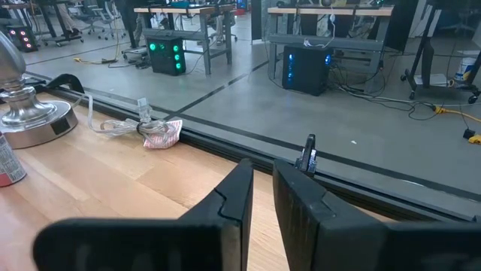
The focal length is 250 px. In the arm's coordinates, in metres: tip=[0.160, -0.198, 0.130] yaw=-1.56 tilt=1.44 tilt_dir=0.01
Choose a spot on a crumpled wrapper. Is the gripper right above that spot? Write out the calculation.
Crumpled wrapper: pixel (171, 135)
Spot straight below the gripper: below the picture
Error right in the picture ≈ -0.126 m
Error up in the picture ≈ 0.262 m
Picture right, in the arm's axes = (cos(yaw), sin(yaw)) = (cos(-1.56), sin(-1.56)) = (0.011, -1.000)
Picture up, in the arm's axes = (-sin(yaw), cos(yaw)) = (1.000, 0.011)
Move = error right × picture right + error up × picture up = -0.126 × (0.011, -1.000) + 0.262 × (1.000, 0.011) = (0.261, 0.129) m
Goal = tip + move = (0.160, -0.198) + (0.261, 0.129) = (0.421, -0.069) m
Distance to move = √(0.261² + 0.129²) = 0.291 m
Lined up (within 0.02 m)? 0.291 ≥ 0.02, so no
